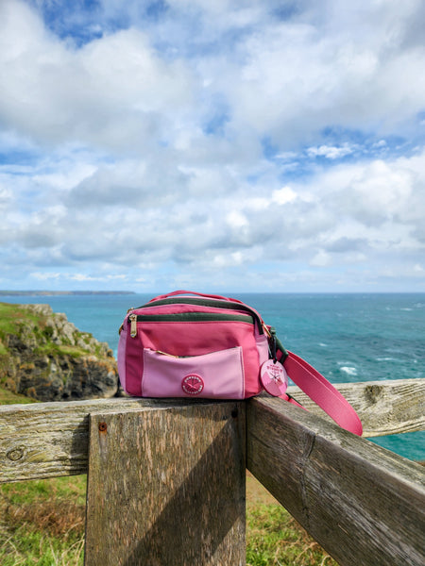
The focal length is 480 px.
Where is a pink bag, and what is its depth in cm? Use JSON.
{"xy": [214, 355], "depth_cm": 68.8}
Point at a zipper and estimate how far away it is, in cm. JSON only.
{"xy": [209, 304], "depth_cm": 72.9}
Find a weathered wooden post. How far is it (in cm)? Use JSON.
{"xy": [166, 487], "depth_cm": 65.7}
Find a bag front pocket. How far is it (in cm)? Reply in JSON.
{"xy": [194, 374], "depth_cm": 68.0}
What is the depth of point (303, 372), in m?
0.75
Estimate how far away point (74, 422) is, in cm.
65.6
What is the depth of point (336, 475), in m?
0.52
